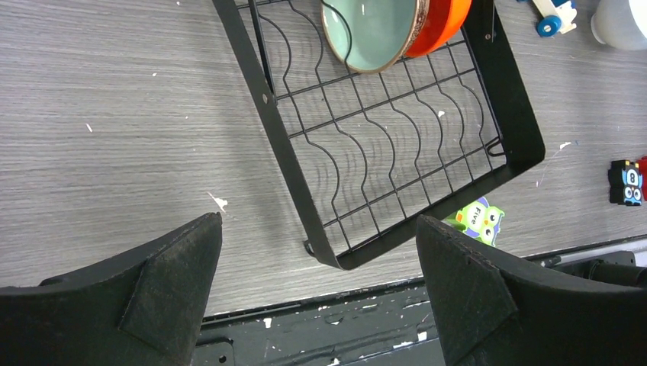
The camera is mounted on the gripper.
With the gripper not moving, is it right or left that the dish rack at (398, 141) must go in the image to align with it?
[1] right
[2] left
[2]
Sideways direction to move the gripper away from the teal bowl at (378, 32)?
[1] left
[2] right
[1]
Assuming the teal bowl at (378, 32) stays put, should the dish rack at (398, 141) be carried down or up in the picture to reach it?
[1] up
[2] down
[1]
